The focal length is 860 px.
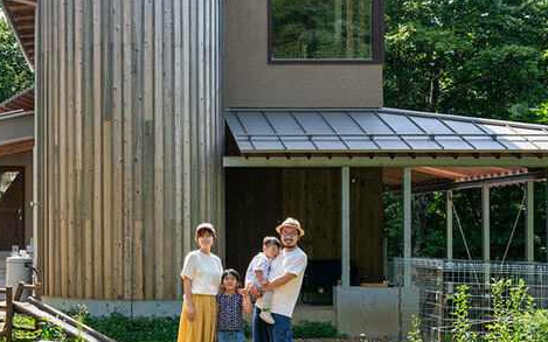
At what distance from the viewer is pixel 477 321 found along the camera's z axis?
10197 millimetres

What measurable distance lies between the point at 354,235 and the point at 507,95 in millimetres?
9860

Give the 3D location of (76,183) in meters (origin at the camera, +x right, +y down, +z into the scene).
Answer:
(-3.02, 0.19, 13.29)

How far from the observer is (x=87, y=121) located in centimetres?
1333

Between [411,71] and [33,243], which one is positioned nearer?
[33,243]

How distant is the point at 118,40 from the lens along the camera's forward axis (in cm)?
1329

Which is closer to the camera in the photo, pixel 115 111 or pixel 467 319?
pixel 467 319

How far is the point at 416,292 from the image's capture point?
41.8ft

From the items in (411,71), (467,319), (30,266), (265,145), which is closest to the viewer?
(467,319)

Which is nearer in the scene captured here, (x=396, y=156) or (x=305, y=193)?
(x=396, y=156)

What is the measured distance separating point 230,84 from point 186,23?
179cm

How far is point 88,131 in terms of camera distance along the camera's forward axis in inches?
524

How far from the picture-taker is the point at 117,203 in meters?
13.1

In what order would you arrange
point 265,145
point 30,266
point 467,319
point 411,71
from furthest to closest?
point 411,71 > point 30,266 > point 265,145 > point 467,319

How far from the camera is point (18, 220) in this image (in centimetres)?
1997

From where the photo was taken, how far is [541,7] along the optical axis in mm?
22296

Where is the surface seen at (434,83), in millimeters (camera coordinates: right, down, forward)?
(4475, -2448, 23723)

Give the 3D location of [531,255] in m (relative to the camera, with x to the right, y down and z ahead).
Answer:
(4.64, 1.52, 15.40)

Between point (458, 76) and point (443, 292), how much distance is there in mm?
12926

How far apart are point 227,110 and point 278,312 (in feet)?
23.4

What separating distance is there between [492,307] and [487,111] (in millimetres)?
13822

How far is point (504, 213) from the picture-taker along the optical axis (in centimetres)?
2413

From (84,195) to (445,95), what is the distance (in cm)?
1368
